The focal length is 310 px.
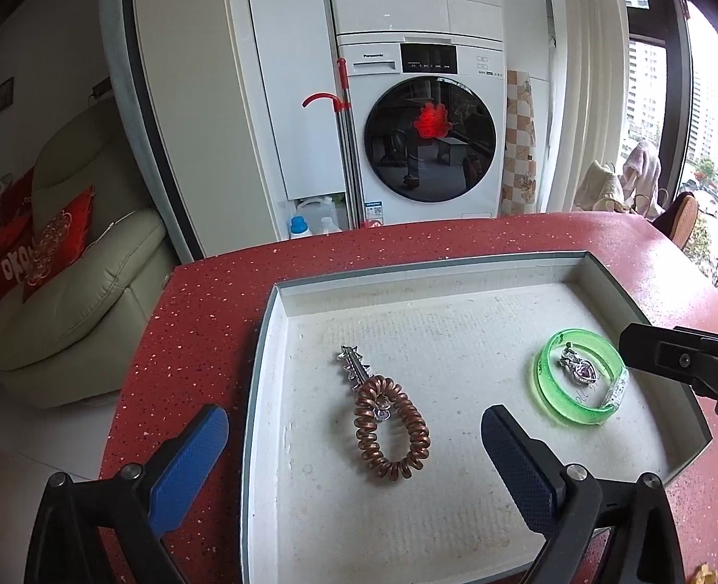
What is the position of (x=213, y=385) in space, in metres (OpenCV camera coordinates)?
(-0.113, 0.071, 0.211)

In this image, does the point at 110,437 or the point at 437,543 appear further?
the point at 110,437

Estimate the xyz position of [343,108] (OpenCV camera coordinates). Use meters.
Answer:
(-0.040, -0.512, 0.746)

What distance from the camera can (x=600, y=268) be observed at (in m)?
0.219

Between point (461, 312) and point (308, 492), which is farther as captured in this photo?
point (461, 312)

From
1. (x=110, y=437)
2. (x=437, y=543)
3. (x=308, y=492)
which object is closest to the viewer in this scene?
(x=437, y=543)

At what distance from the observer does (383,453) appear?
156mm

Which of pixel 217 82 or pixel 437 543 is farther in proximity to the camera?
pixel 217 82

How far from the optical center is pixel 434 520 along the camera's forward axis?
12.3cm

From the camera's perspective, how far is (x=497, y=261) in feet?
0.782

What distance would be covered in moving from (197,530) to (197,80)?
872mm

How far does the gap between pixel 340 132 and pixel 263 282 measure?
67.2cm

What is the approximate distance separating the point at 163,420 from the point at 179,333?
0.316 ft

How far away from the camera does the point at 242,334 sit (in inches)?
9.87

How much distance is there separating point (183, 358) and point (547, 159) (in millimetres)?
1594

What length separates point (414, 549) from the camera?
0.112 meters

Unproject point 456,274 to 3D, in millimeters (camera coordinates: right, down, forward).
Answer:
(79, -15, 242)

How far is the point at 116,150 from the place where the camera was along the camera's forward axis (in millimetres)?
841

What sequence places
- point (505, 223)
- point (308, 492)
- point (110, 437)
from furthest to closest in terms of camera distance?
1. point (505, 223)
2. point (110, 437)
3. point (308, 492)

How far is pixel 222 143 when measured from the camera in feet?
2.260

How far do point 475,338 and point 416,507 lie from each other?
127 millimetres

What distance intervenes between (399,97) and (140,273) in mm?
971

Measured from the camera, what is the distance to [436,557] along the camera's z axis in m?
0.107
